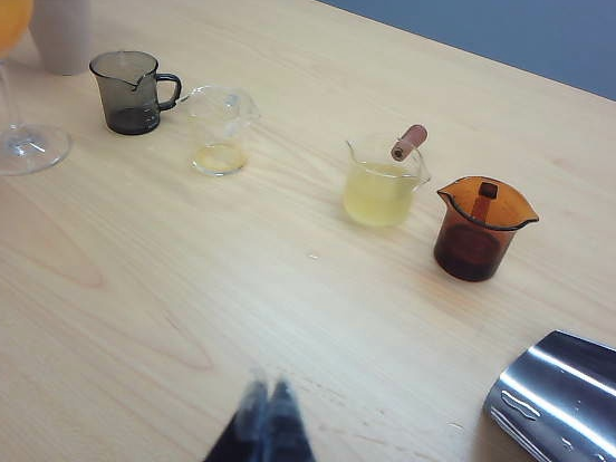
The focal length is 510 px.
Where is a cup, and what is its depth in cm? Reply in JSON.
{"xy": [127, 77], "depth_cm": 49.0}
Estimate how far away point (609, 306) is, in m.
0.385
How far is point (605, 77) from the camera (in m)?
0.724
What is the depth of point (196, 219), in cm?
41.2
